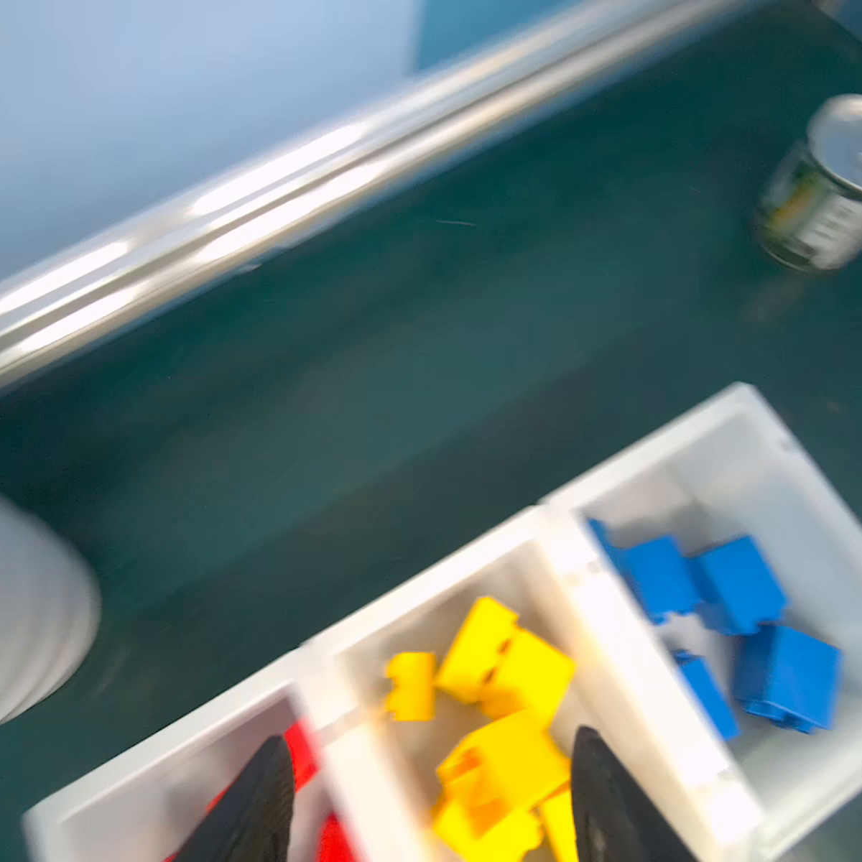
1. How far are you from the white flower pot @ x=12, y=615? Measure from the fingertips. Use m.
0.207
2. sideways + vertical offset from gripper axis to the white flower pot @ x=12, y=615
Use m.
0.174 to the left / 0.054 down
